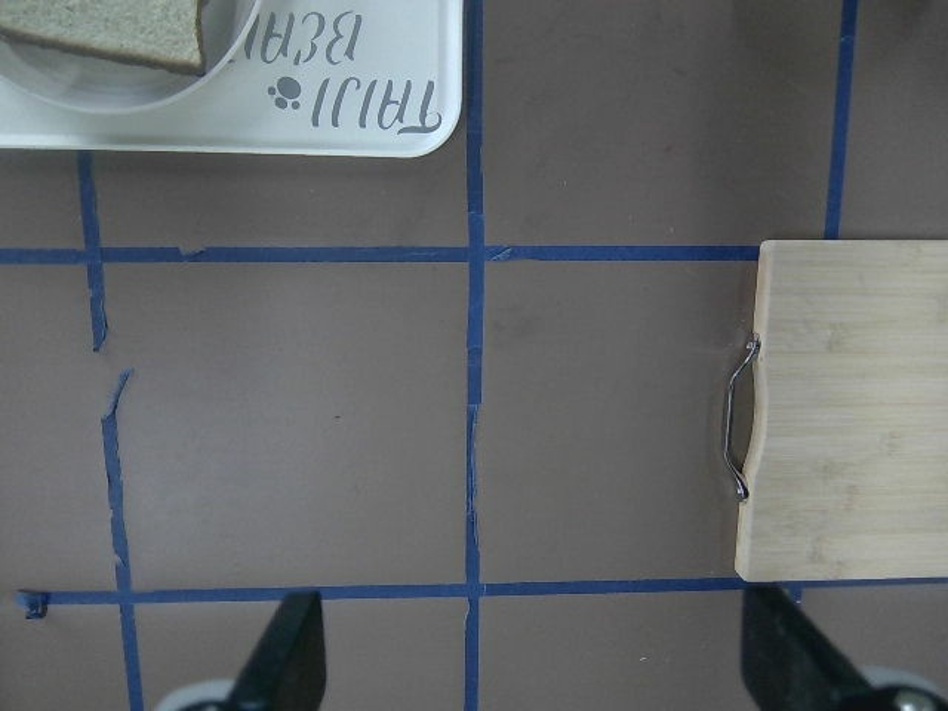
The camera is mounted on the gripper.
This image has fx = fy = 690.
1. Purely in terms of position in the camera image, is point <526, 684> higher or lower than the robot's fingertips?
Lower.
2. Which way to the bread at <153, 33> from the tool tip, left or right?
Left.
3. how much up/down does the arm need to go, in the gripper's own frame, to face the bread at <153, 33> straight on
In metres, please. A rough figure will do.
Up by 0.21m.
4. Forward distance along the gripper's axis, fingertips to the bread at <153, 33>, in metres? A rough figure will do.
0.24m.
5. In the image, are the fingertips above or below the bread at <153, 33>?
Below.
